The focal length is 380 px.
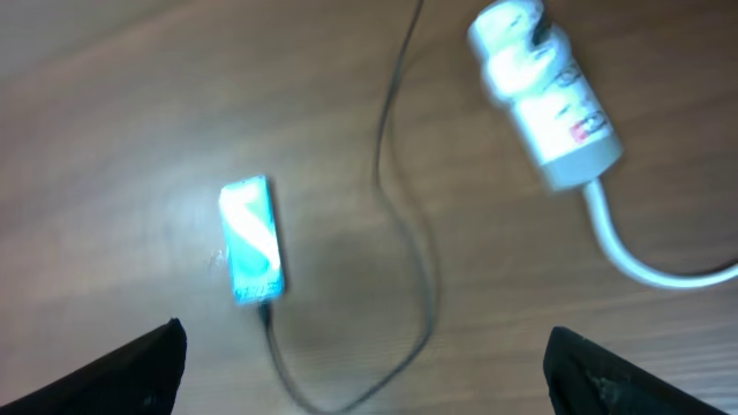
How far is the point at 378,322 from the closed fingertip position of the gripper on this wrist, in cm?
34.0

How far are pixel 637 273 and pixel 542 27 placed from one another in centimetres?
25.3

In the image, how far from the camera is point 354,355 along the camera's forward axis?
1.389 feet

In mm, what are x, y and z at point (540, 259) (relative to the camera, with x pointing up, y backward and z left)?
(-55, -384, -180)

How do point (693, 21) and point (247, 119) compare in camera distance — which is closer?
point (693, 21)

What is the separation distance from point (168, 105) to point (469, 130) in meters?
0.421

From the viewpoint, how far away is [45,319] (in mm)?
550

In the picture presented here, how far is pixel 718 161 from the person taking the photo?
0.353 meters

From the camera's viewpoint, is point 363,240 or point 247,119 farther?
point 247,119

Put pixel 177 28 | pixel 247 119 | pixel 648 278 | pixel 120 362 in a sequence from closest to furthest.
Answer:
pixel 120 362 < pixel 648 278 < pixel 247 119 < pixel 177 28

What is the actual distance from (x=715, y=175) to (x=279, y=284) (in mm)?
464

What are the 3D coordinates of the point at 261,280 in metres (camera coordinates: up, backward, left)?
(-0.091, -0.457, 0.127)

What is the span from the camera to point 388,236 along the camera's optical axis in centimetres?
42.9

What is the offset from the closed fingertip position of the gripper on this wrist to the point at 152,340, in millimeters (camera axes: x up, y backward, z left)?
(6, 14, 46)

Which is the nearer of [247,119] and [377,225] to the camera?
[377,225]

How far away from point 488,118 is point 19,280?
0.724m

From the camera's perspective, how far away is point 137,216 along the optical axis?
528mm

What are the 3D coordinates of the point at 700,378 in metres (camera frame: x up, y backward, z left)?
(-0.157, -0.339, -0.306)

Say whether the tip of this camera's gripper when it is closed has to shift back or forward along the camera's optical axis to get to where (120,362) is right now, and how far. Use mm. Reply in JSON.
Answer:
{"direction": "back", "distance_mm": 24}

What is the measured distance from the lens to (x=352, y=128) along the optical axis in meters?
0.456

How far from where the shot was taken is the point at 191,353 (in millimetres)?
478

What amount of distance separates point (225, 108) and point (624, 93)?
1.558ft

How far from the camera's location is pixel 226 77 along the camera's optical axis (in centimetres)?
51.4

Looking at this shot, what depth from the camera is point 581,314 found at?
369mm

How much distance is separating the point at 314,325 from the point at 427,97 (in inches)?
11.74

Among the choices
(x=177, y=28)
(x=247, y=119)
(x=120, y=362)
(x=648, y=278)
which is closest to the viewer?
(x=120, y=362)

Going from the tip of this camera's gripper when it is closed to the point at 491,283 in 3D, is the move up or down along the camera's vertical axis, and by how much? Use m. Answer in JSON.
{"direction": "down", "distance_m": 0.046}
